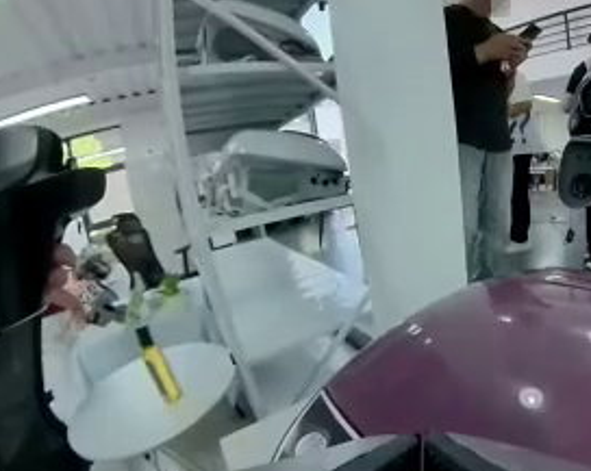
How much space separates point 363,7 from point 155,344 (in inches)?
37.96

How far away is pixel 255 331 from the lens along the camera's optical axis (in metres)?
1.218

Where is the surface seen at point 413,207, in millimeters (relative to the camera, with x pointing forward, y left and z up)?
(854, -314, 82)

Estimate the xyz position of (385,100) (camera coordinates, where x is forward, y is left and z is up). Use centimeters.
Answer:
(79.7, -21.0, 34.8)

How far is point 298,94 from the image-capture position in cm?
129.7

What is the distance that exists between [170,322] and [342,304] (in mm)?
723

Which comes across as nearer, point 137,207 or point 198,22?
point 198,22

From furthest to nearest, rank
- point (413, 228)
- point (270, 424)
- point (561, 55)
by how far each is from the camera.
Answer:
point (561, 55) > point (413, 228) > point (270, 424)

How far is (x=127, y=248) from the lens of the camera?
2.876 metres

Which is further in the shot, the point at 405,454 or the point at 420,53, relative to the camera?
the point at 420,53

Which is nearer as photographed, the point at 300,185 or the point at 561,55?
the point at 300,185

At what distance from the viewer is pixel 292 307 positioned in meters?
1.347

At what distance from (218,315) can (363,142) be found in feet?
2.069

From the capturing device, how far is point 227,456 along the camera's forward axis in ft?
1.440

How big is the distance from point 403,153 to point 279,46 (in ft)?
1.684

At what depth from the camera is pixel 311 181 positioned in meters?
1.075

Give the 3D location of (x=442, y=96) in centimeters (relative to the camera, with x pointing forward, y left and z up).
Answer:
(81.5, -37.5, 39.6)

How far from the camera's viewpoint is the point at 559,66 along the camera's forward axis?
4.317m

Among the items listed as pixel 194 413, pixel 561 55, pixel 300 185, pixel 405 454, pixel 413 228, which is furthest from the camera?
pixel 561 55

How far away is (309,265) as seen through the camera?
1.867 metres

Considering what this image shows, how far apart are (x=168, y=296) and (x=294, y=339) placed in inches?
30.68

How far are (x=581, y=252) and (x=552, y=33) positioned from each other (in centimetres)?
507.6

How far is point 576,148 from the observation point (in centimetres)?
147.4
